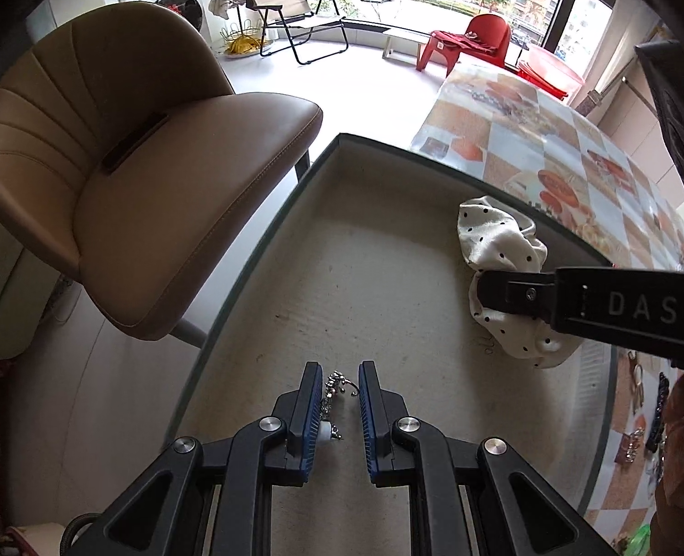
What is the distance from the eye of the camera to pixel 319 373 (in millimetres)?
109

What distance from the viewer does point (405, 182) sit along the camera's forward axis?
165 millimetres

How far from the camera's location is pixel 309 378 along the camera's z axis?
10.1 cm

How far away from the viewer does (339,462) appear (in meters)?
0.111

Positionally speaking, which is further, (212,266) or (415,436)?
(212,266)

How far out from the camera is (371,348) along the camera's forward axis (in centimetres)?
13.5

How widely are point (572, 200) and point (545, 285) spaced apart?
19.6 centimetres

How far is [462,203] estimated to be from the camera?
6.23 inches

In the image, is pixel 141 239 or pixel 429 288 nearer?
pixel 429 288

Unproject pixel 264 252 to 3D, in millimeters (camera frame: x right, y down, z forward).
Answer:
(-35, -12, 125)

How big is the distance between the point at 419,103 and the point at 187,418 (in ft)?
4.966

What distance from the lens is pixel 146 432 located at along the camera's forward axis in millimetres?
578

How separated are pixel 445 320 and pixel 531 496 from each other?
10.5 cm

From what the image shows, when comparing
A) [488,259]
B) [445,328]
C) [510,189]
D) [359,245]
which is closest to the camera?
[488,259]

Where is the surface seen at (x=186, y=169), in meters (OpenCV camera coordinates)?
(-0.233, -0.168, 0.358)

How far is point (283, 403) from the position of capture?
0.292 ft

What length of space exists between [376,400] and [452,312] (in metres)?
0.076

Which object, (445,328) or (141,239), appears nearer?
(445,328)

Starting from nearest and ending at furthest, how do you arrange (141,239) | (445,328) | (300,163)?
1. (445,328)
2. (141,239)
3. (300,163)

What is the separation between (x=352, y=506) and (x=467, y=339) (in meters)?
0.104

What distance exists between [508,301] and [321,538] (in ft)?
0.474

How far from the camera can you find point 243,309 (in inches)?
4.79

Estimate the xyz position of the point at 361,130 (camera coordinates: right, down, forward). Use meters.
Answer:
(0.083, -0.619, 1.066)
